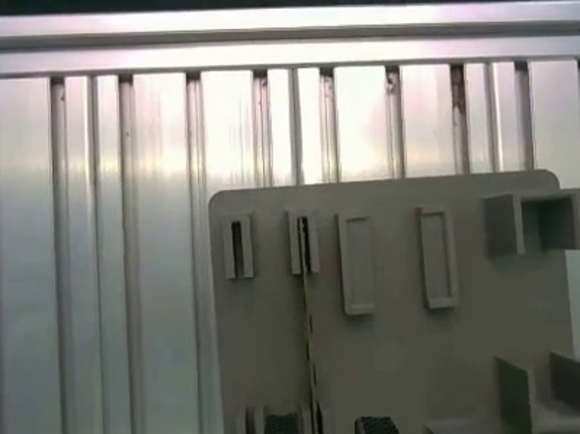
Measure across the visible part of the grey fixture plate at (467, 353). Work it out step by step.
Real span: about 20.5 cm
Opposite edges: (219, 361), (570, 338)
Apparent span = sqrt((570 - 219)^2 + (361 - 338)^2) = 352 px
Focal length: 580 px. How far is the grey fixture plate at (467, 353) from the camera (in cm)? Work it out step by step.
Depth = focal length * real span / apparent span = 580 * 20.5 / 352 = 33.8 cm
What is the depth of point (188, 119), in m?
0.342
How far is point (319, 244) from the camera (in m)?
0.329
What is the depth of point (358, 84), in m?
0.345
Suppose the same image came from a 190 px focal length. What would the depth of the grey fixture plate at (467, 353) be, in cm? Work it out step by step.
Depth = focal length * real span / apparent span = 190 * 20.5 / 352 = 11.1 cm
